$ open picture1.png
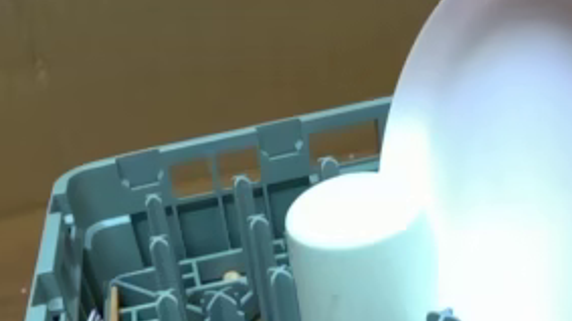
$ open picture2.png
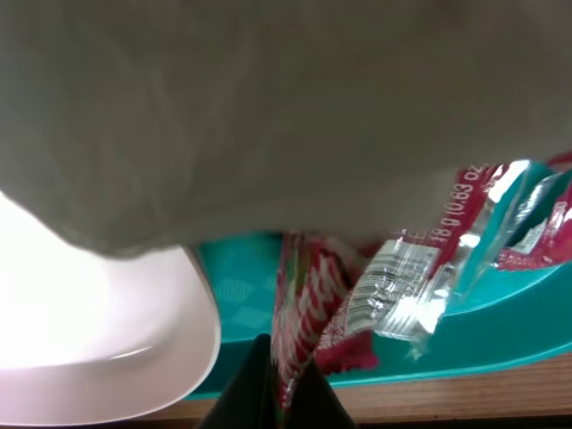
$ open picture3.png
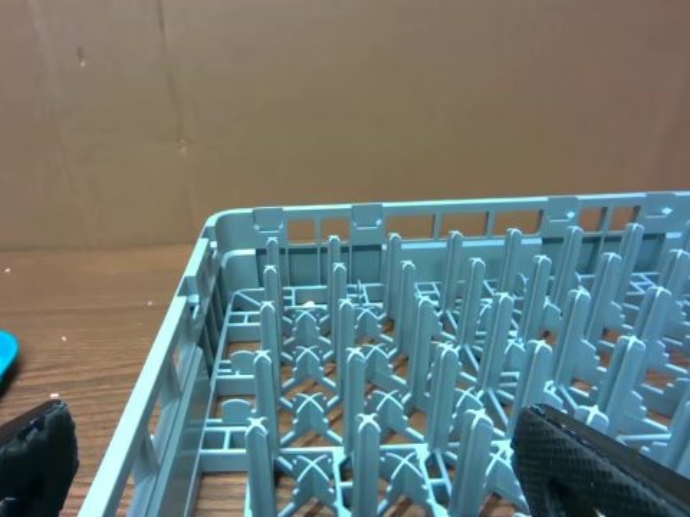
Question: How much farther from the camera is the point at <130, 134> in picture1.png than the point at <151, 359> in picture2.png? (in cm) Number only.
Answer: 45.9

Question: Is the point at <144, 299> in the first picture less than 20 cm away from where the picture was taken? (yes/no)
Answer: No

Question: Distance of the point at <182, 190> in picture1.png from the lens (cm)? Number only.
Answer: 46.2

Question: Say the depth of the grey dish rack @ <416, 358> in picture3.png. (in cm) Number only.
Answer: 34.0

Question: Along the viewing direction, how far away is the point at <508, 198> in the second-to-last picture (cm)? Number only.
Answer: 9.2

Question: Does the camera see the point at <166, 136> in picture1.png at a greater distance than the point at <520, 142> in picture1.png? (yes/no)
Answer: Yes

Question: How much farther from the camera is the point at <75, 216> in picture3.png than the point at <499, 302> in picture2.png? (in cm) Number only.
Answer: 45.9

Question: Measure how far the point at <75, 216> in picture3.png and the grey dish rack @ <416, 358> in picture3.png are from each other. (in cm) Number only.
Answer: 49.2

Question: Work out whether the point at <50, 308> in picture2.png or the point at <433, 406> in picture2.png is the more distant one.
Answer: point at <433, 406> in picture2.png

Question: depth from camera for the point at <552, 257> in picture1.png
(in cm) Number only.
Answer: 28.2

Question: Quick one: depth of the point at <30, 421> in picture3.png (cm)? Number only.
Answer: 7.5

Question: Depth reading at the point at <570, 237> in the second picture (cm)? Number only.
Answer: 9.5

